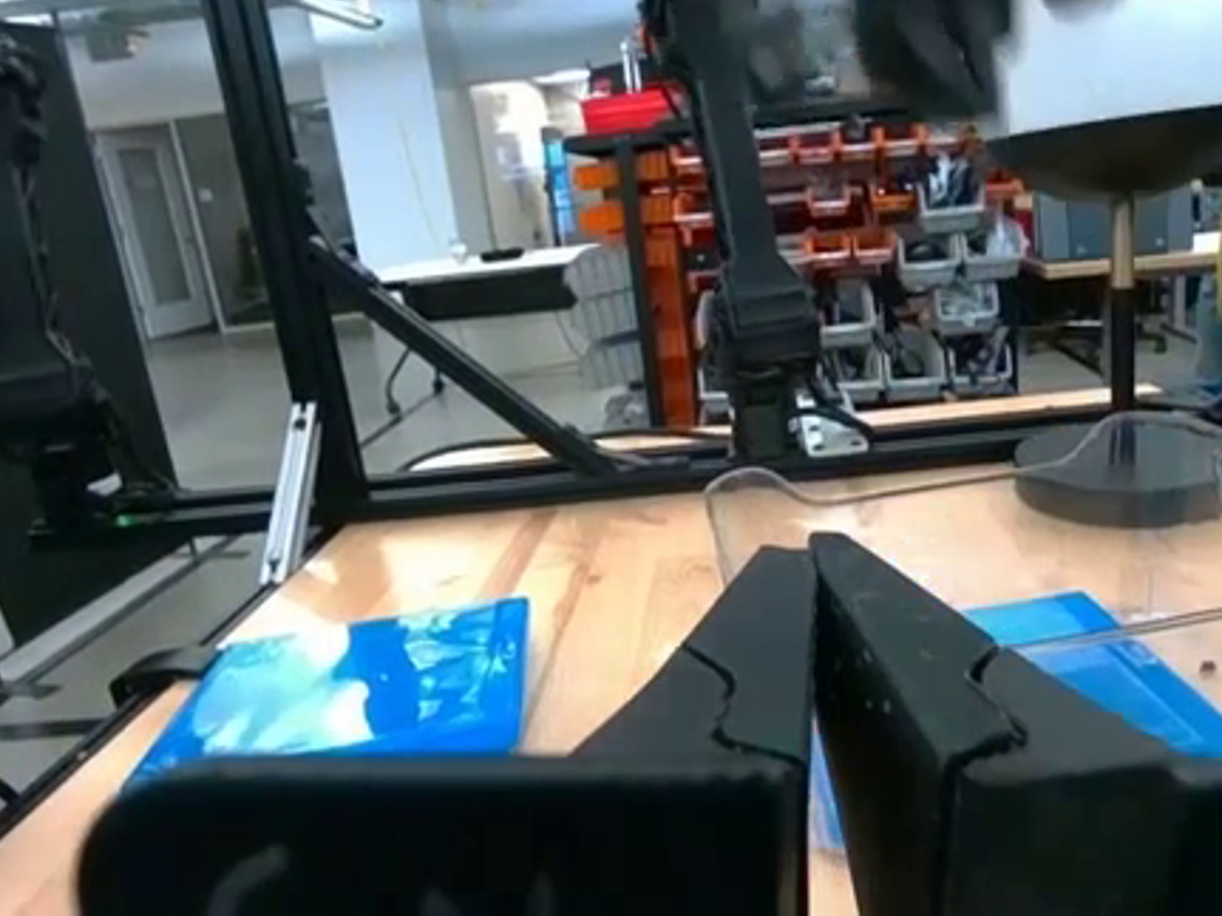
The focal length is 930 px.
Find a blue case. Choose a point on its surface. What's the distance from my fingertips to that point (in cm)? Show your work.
Where the fingertips would meet: at (813, 565), depth ≈ 10.9 cm
Blue case: at (389, 687), depth ≈ 45.1 cm
Ahead = object depth - fingertip depth = 45.1 - 10.9 = 34.2 cm
Right of the fingertips ≈ -17.4 cm
Down from the fingertips ≈ 11.9 cm
Distance = √(ahead² + right² + down²) = √(34.2² + (-17.4)² + 11.9²) = 40.2 cm
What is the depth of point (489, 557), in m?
0.67
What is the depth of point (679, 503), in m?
0.73
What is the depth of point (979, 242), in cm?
221.9
